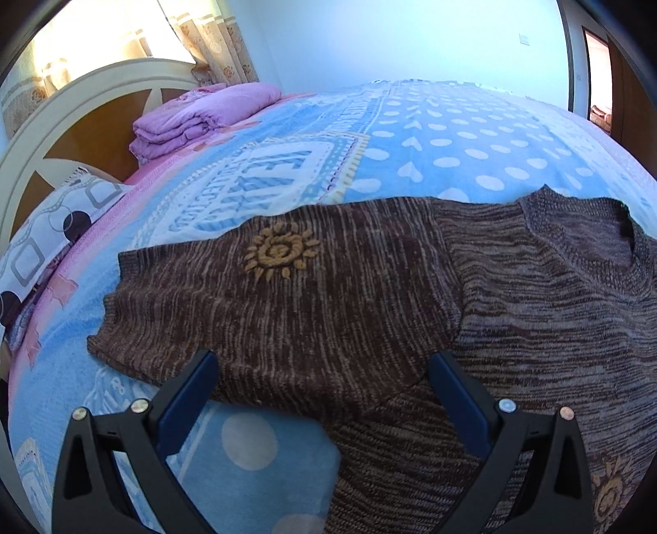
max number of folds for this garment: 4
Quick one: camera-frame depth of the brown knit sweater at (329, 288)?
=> 14.2 centimetres
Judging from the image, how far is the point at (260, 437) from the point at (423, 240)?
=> 14.8 centimetres
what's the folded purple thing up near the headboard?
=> it looks like a folded blanket.
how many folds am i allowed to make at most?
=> you can make at most 4 folds.
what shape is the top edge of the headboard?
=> a curved arch
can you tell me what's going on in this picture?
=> a brown knitted top is spread out on a bed with a blue patterned cover, with two dark gripper jaws in front of it and a folded purple blanket and a pillow near the headboard.
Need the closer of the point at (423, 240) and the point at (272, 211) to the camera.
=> the point at (423, 240)
